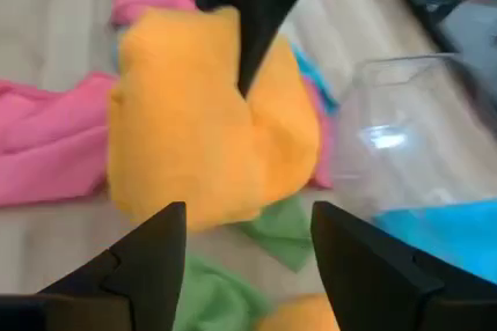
1. Would you say the yellow-orange towel seen at (213, 149) is left or right of the gripper?
Left.
2. How much up-down offset separates the smaller green towel seen at (277, 230) from the TCP's approach line in the tool frame? In centimeters, please.
11.7 cm down.
3. The blue cloth seen at (481, 235) is on the left or the right of the end effector?
Right.
